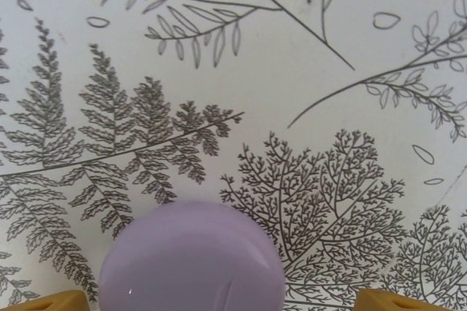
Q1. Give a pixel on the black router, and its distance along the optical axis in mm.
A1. I don't see a black router.

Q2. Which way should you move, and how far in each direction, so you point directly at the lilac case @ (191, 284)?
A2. Left: 7 millimeters and up: 18 millimeters

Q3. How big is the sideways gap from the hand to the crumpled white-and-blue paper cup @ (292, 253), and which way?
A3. I can't spot any crumpled white-and-blue paper cup.

